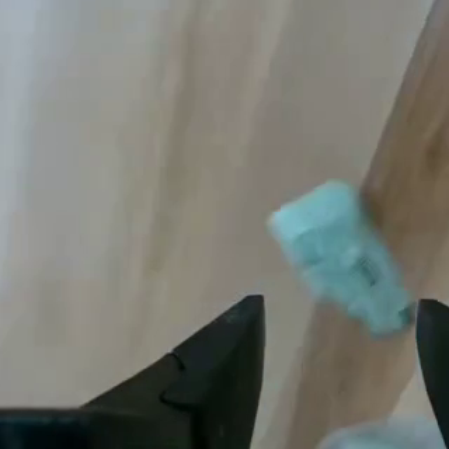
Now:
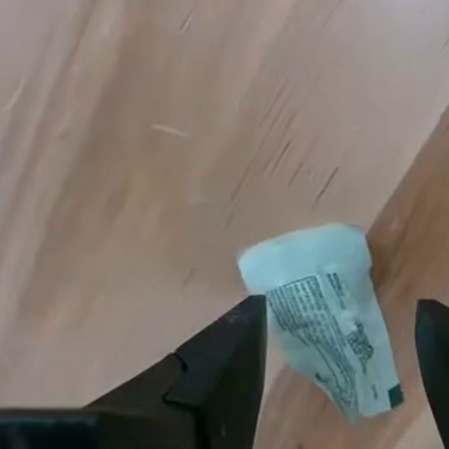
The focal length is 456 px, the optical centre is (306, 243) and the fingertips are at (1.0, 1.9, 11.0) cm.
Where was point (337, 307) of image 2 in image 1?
[341, 244]
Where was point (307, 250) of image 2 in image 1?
[316, 207]
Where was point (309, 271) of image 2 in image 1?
[319, 222]
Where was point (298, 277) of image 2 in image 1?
[312, 226]
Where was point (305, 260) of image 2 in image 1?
[316, 214]
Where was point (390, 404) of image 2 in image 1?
[402, 323]
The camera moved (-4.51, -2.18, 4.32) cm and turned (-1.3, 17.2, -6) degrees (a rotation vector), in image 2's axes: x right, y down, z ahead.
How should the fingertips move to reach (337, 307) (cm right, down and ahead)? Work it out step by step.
In image 1: (341, 244)
Lens distortion: small
With the camera's turn undone = (341, 244) rotated by (1.3, -17.2, 6) degrees = (203, 230)
Shift in x = 203 − 337 = -134 px
Pixels from centre = 203 − 306 = -103 px
Depth = (focal length × move right − pixels from centre × move ahead) / shift = (456 × (-4.51) − (-103) × 4.32) / (-134) = (-2056.56 − (-444.96)) / (-134) = -1611.6 / (-134) = 12.0 cm
Right of the camera = (x − centre x) × depth / focal length = (337 − 306) × 12.0 / 456 = 0.8 cm
Down from the camera = (y − centre y) × depth / focal length = (307 − 243) × 12.0 / 456 = 1.7 cm
Offset = (right, down, depth) − fingertips = (0.8, 1.7, 12.0) − (1.0, 1.9, 11.0) = (-0.2, -0.2, 1.0) cm
Between the fingers? maybe
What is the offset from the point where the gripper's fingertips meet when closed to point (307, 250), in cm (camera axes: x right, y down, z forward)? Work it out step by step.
In image 1: (316, 207)
Lens distortion: small
With the camera's turn undone = (316, 207) rotated by (1.3, -17.2, 6) degrees = (180, 189)
Shift in x = 180 − 307 = -127 px
Pixels from centre = 180 − 306 = -126 px
Depth = (focal length × move right − pixels from centre × move ahead) / shift = (456 × (-4.51) − (-126) × 4.32) / (-127) = (-2056.56 − (-544.32)) / (-127) = -1512.24 / (-127) = 11.9 cm
Right of the camera = (x − centre x) × depth / focal length = (307 − 306) × 11.9 / 456 = 0.0 cm
Down from the camera = (y − centre y) × depth / focal length = (250 − 243) × 11.9 / 456 = 0.2 cm
Offset = (right, down, depth) − fingertips = (0.0, 0.2, 11.9) − (1.0, 1.9, 11.0) = (-1.0, -1.7, 0.9) cm
Between the fingers? no
